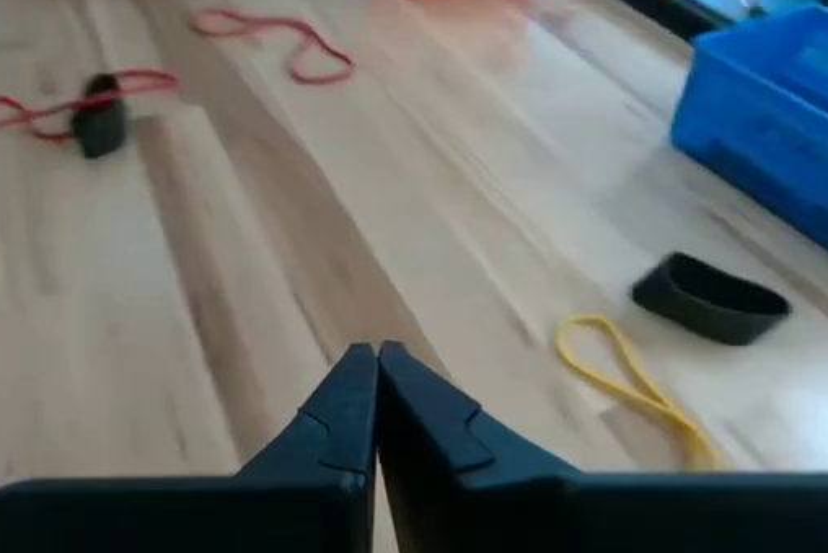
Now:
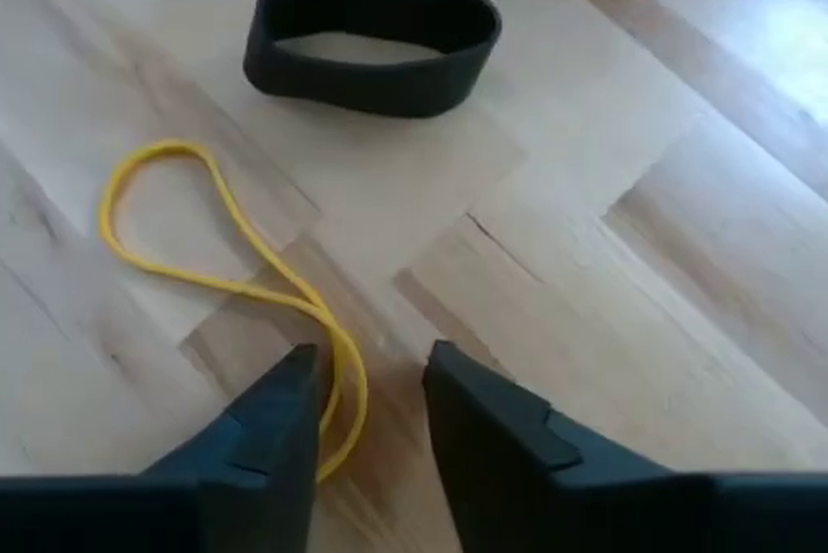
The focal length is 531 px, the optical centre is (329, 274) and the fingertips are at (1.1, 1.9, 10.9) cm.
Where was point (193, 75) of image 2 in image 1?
[600, 289]
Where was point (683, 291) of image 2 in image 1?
out of view
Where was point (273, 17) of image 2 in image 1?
[666, 273]
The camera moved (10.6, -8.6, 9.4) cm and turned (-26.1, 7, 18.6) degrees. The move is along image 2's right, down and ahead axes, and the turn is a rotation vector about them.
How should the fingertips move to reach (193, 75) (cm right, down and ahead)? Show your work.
In image 1: (600, 289)
Lens distortion: small
Without the rotation = (600, 289) rotated by (26.1, -7, -18.6) degrees = (501, -46)
Parallax in x = 501 - 193 = 308 px
Pixels from centre = 501 - 329 = 172 px
Depth = (focal length * move right - pixels from centre * move ahead) / parallax = (531 * 10.6 - 172 * 9.4) / 308 = (5628.6 - 1616.8) / 308 = 4011.8 / 308 = 13.0 cm
Right of the camera = (x - centre x) * depth / focal length = (193 - 329) * 13.0 / 531 = -3.3 cm
Down from the camera = (y - centre y) * depth / focal length = (75 - 274) * 13.0 / 531 = -4.9 cm
From the fingertips = (right, down, depth) - fingertips = (-3.3, -4.9, 13.0) - (1.1, 1.9, 10.9) = (-4.4, -6.8, 2.1) cm
Would closing now pinch that exact spot? no
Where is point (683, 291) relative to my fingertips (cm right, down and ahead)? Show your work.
In image 1: out of view, so can't triangulate
Estimated depth ~ 11.9 cm
Right of the camera = (x - centre x) * depth / focal length = (683 - 329) * 11.9 / 531 = 7.9 cm
Down from the camera = (y - centre y) * depth / focal length = (291 - 274) * 11.9 / 531 = 0.4 cm
From the fingertips = (right, down, depth) - fingertips = (7.9, 0.4, 11.9) - (1.1, 1.9, 10.9) = (6.8, -1.5, 1.0) cm
Would closing now pinch that exact spot? no
